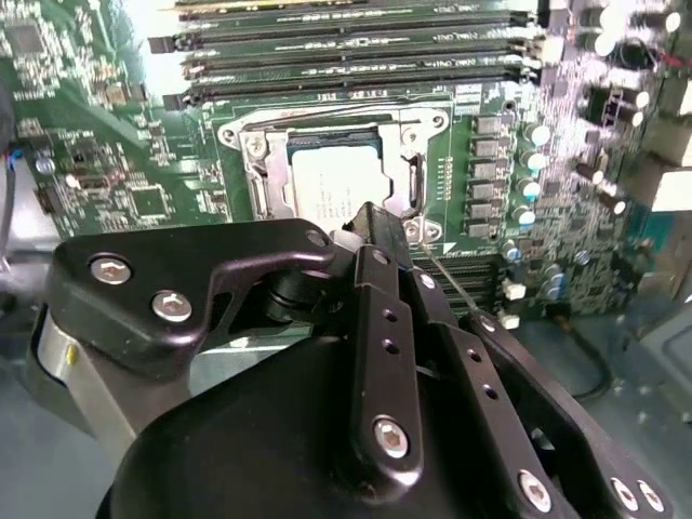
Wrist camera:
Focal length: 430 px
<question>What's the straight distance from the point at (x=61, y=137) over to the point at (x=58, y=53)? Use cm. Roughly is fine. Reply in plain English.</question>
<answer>That's roughly 4 centimetres.</answer>
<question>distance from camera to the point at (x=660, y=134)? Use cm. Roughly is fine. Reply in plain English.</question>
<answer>It's 19 centimetres away.</answer>
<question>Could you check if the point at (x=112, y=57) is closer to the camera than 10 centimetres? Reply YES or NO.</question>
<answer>NO</answer>
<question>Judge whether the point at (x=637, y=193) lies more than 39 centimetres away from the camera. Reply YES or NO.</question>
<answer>NO</answer>
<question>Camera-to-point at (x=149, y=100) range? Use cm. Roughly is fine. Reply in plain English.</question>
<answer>Approximately 19 centimetres.</answer>
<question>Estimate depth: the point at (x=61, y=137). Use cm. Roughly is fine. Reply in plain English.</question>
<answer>Depth: 19 centimetres.</answer>
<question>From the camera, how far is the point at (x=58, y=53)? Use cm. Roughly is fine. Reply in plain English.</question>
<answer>It's about 18 centimetres away.</answer>
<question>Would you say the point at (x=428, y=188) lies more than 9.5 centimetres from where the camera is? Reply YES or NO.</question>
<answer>YES</answer>
